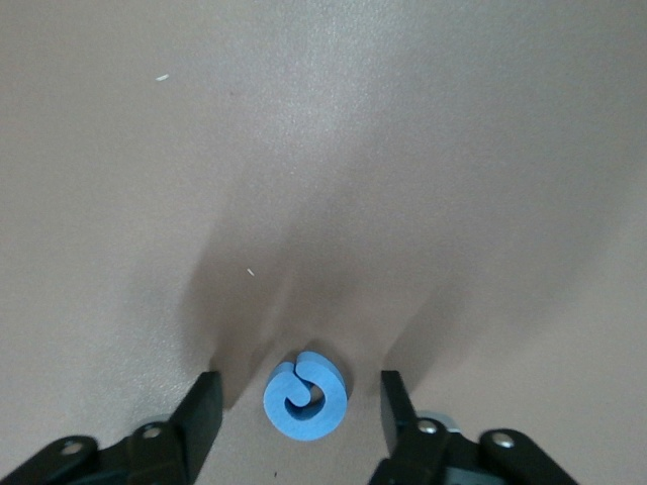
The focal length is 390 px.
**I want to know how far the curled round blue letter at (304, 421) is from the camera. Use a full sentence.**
From where the picture was taken, the curled round blue letter at (304, 421) is about 15.0 centimetres away.

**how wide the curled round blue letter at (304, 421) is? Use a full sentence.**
A grasp on the curled round blue letter at (304, 421) requires a jaw opening of about 3.2 centimetres.

